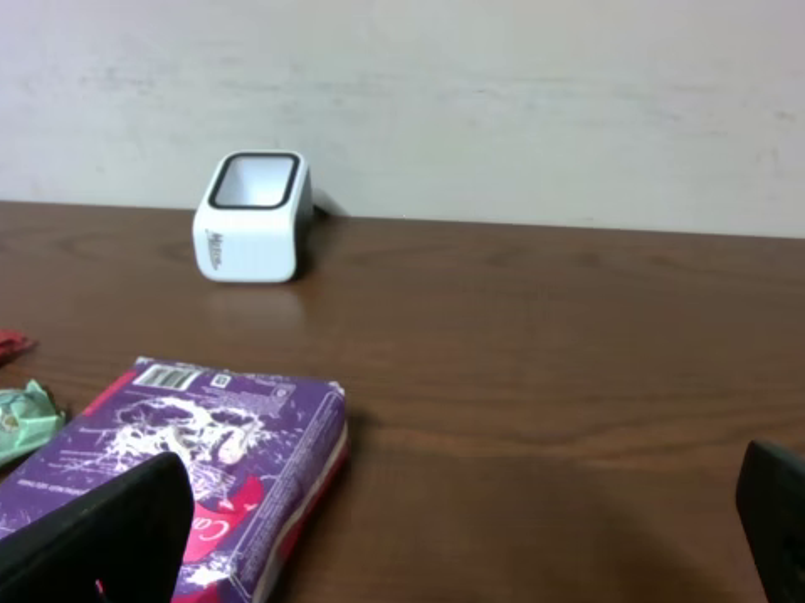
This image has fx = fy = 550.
**Question:** So is the teal packet left of the fingers, or right of them?
**Answer:** left

**Question:** So is the purple box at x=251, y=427 left of the fingers, or right of them?
**Answer:** left

**Question:** Along the approach vector, what's the offset from the TCP to the teal packet? Write numbers in words.
**Answer:** seventeen centimetres

**Question:** Distance from the jaw tips to the purple box along the approach axis? Write numbers in words.
**Answer:** thirteen centimetres

